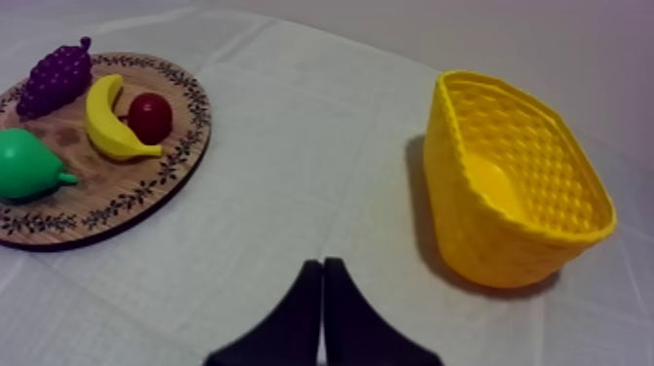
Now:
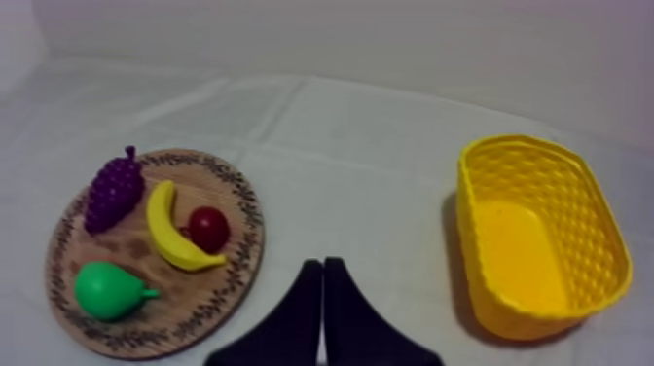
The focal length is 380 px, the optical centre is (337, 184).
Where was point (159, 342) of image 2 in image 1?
[63, 228]
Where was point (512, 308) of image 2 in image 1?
[499, 215]
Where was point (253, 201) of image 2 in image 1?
[204, 104]
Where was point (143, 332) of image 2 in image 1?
[48, 217]
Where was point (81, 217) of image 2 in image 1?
[15, 102]
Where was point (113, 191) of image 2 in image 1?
[57, 74]
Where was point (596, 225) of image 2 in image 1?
[572, 178]
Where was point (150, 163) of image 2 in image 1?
[102, 62]
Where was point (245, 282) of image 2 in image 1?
[179, 177]
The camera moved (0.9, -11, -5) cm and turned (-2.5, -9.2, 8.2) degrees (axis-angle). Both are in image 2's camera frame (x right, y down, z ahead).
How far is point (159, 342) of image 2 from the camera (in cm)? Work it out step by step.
Match in image 1: (63, 228)
Lens distortion: too large to triangulate
Depth by eye ≈ 34.0 cm
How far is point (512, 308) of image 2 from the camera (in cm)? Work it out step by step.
Match in image 1: (499, 215)
Lens distortion: too large to triangulate
Depth by eye ≈ 27.8 cm
